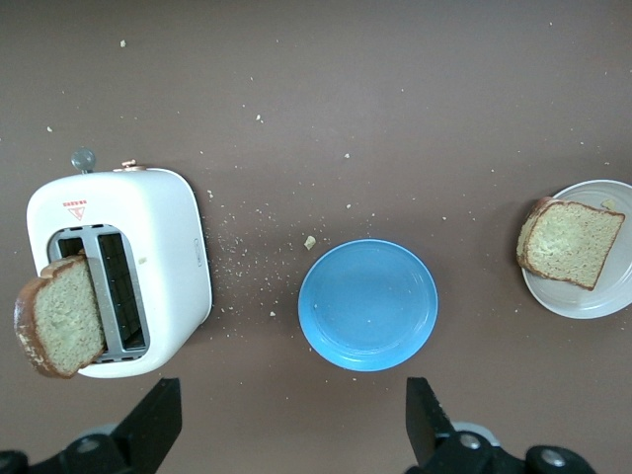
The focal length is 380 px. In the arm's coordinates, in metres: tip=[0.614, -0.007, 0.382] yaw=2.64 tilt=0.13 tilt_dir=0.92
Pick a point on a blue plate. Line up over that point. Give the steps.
Blue plate: pixel (367, 296)
Where the gripper would land: (317, 226)
Offset right in the image ≈ 0.072 m
Offset up in the image ≈ -0.103 m
Image right, in the arm's axes = (cos(yaw), sin(yaw)) = (cos(2.64), sin(2.64)) = (-0.877, 0.481)
Image up, in the arm's axes = (-sin(yaw), cos(yaw)) = (-0.481, -0.877)
Move = offset right × image right + offset up × image up = 0.072 × (-0.877, 0.481) + (-0.103) × (-0.481, -0.877) = (-0.014, 0.125) m
New position = tip + move = (0.614, -0.007) + (-0.014, 0.125) = (0.600, 0.118) m
Length of the move = √((-0.014)² + 0.125²) = 0.126 m
Lined up before the move (within 0.02 m)? 0.126 ≥ 0.02, so no
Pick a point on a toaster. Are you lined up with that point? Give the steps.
Toaster: pixel (130, 216)
Where the gripper would land: (317, 226)
Offset right in the image ≈ -0.182 m
Offset up in the image ≈ 0.043 m
Image right, in the arm's axes = (cos(yaw), sin(yaw)) = (cos(2.64), sin(2.64)) = (-0.877, 0.481)
Image up, in the arm's axes = (-sin(yaw), cos(yaw)) = (-0.481, -0.877)
Move = offset right × image right + offset up × image up = -0.182 × (-0.877, 0.481) + 0.043 × (-0.481, -0.877) = (0.139, -0.125) m
New position = tip + move = (0.614, -0.007) + (0.139, -0.125) = (0.753, -0.132) m
Length of the move = √(0.139² + (-0.125)²) = 0.187 m
Lined up (within 0.02 m)? 0.187 ≥ 0.02, so no
